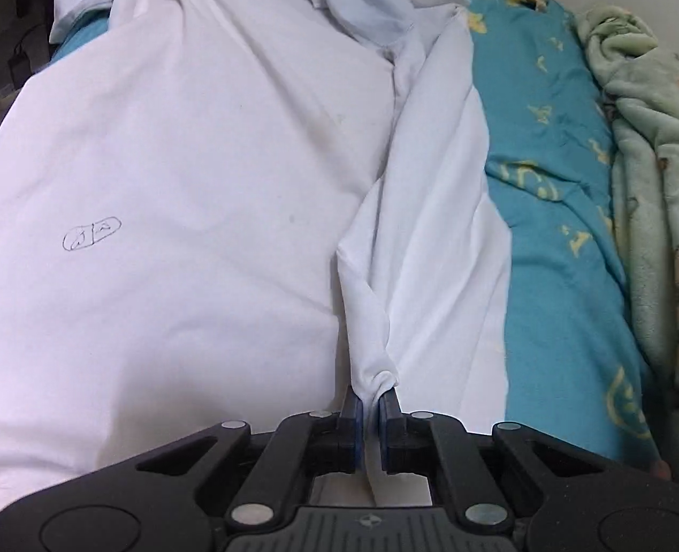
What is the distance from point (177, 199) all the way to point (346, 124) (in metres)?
0.112

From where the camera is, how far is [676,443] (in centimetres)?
27.7

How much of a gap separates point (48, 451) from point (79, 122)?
164 mm

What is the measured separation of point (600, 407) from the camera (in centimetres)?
23.6

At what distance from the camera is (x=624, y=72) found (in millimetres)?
535

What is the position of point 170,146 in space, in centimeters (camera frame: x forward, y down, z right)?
(18.9, -6.8, -8.9)

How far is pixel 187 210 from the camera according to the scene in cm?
18.1

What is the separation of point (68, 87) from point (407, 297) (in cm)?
23.0

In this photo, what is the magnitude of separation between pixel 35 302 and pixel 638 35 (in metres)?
1.060

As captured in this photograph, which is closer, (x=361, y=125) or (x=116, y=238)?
(x=116, y=238)

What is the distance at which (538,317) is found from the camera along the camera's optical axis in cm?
24.2

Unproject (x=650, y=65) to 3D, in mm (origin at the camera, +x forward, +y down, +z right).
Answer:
(479, -398, 546)

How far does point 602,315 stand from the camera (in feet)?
0.890

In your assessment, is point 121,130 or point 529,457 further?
point 121,130

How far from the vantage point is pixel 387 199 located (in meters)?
0.198

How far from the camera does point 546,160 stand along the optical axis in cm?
31.4

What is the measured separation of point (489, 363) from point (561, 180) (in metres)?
0.230

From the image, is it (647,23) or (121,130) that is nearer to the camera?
(121,130)

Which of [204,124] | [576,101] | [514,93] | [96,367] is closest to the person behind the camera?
[96,367]

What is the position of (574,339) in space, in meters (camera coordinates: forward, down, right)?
(0.247, 0.044, 0.168)

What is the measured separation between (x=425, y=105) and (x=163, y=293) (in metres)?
0.183

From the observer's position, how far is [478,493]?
6.1 cm

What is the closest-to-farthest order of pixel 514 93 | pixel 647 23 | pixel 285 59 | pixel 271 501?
pixel 271 501 < pixel 285 59 < pixel 514 93 < pixel 647 23
